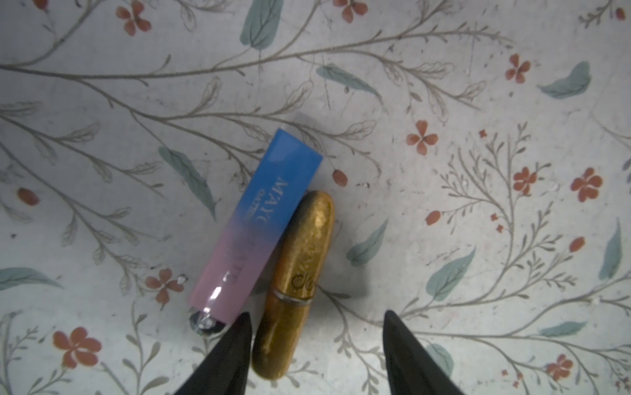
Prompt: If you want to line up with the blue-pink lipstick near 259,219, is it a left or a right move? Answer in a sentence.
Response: In this image, the blue-pink lipstick near 259,219 sits on the gripper's left.

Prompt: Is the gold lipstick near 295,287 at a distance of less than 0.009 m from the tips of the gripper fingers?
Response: No

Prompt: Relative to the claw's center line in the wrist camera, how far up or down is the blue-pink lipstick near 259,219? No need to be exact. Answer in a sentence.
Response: In the end effector frame, the vertical misalignment between the approach axis and the blue-pink lipstick near 259,219 is 0.04 m up.

